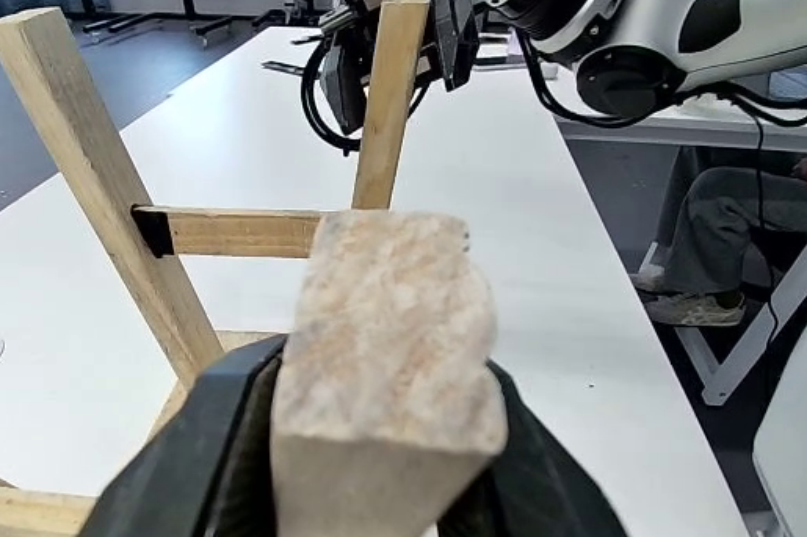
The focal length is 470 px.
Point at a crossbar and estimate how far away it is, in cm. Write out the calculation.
Location: (246, 234)
Edges: (227, 256), (228, 211)
Apparent size = sqrt((228 - 227)**2 + (256 - 211)**2) = 45 px
Physical size ~ 2.0 cm
Depth = focal length * physical size / apparent size = 470 * 2.0 / 45 = 20.9 cm
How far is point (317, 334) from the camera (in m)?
0.065
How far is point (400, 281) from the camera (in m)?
0.070
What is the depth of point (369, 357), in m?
0.063
